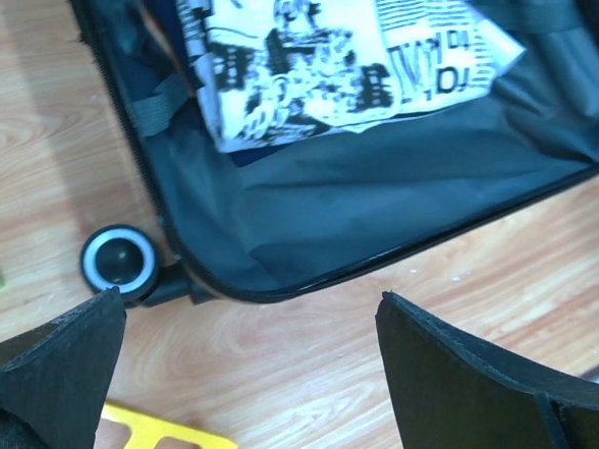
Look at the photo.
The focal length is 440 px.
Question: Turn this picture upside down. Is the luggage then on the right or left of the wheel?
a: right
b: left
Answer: b: left

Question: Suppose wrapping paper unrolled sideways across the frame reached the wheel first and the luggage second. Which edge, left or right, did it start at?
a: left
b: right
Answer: a: left

